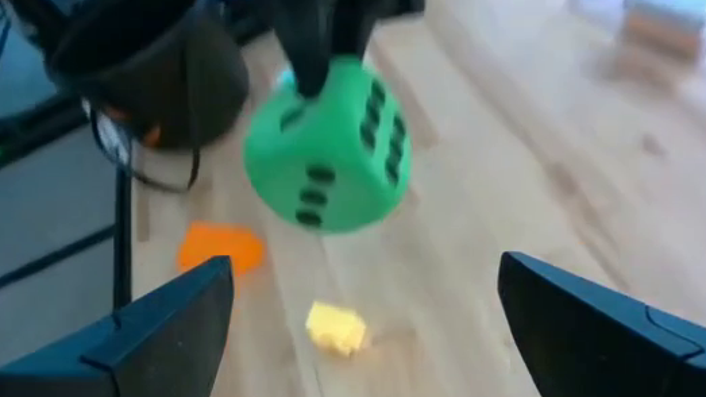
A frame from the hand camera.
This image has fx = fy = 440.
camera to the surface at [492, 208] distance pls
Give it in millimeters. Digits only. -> 343
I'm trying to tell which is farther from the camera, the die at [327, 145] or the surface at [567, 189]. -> surface at [567, 189]
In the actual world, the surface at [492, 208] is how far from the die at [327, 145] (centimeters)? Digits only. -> 17.0
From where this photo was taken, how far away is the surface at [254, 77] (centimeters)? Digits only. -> 52.0
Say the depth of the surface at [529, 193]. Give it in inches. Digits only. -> 13.4
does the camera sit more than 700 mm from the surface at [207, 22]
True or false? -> False.
